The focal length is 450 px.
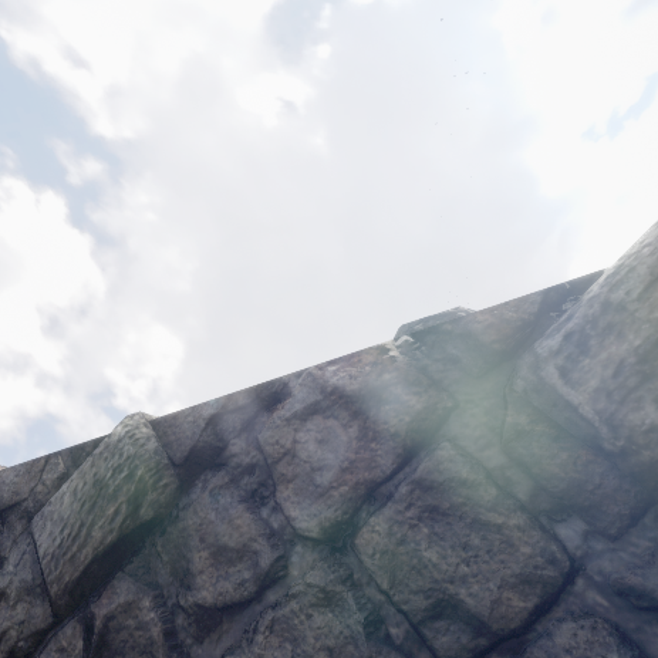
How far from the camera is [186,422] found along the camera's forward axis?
66.6 inches

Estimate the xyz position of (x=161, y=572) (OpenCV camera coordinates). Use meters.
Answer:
(-0.57, 0.83, 1.45)

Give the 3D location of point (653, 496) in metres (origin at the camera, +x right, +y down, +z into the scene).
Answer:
(0.72, 0.38, 1.02)

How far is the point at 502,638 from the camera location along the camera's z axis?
3.30ft

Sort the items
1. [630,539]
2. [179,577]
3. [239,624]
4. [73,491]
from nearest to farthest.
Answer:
[630,539], [239,624], [179,577], [73,491]

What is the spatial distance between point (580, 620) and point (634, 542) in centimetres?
21

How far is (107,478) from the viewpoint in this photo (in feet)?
5.46

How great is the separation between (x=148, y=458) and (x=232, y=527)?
0.45m

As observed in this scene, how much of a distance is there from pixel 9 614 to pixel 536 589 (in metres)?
1.92

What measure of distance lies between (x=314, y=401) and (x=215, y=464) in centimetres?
43

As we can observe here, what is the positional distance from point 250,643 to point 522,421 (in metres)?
0.98

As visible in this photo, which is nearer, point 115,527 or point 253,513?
point 253,513

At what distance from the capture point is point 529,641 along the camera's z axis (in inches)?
38.7

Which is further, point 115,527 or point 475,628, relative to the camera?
point 115,527

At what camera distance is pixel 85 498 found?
1.67 meters

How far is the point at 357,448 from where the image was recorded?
136 centimetres

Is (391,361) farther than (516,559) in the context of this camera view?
Yes

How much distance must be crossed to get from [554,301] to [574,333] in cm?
15

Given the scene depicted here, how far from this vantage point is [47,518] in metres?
1.72

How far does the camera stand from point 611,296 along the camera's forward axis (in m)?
1.19

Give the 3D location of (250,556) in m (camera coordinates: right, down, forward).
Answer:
(-0.25, 0.71, 1.34)

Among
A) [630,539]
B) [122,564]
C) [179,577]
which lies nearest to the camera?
[630,539]

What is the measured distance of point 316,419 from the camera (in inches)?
57.5
